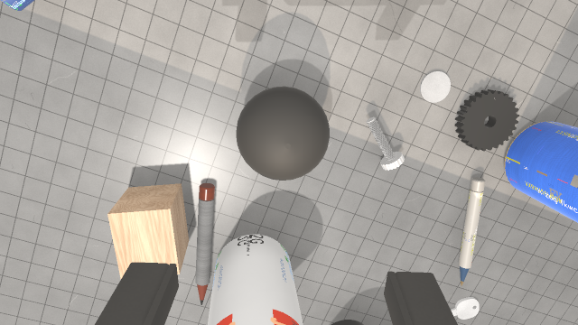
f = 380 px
> What depth does the camera see the marker seen at [204, 237] at, in millimetres?
315 mm
> How far does the bolt seen at [385, 147] lie from the point of view of this shot, in millimetres?
308 mm
> Which one is closer up, the point at [405, 181] or the block seen at [150, 226]?
The block seen at [150, 226]
